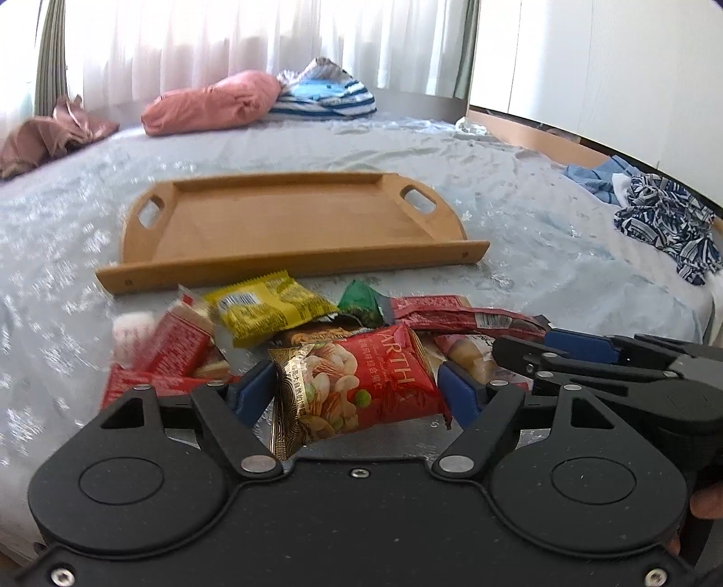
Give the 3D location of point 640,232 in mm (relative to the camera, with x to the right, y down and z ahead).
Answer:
(529, -99, 470)

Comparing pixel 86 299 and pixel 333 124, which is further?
pixel 333 124

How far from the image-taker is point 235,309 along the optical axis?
20.6 centimetres

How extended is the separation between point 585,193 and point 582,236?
0.353 m

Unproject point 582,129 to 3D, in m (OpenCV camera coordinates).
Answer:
(0.801, -0.561, 0.935)

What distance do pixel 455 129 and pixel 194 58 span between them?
1.296m

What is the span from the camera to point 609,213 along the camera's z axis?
0.575 metres

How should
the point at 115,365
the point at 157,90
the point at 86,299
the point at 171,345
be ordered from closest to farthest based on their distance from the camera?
the point at 115,365, the point at 171,345, the point at 86,299, the point at 157,90

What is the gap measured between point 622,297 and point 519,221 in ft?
0.679

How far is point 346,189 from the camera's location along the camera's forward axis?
46.7 centimetres

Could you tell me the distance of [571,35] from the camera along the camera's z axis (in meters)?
0.811

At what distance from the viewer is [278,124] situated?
42.10 inches

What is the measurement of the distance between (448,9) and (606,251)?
176.8cm

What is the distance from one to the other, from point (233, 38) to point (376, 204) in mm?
1495

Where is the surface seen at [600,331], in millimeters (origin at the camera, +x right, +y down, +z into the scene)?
(199, 39, 228)

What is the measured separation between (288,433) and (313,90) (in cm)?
140.3

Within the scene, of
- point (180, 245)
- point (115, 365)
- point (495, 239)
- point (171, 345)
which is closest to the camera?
point (115, 365)

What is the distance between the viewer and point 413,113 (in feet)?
5.524

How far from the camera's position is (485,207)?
477 mm

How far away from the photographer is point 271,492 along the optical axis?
0.051 meters

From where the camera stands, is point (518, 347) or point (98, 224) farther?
point (98, 224)

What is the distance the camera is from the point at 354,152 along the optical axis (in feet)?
2.389

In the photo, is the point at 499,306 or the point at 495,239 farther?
the point at 495,239
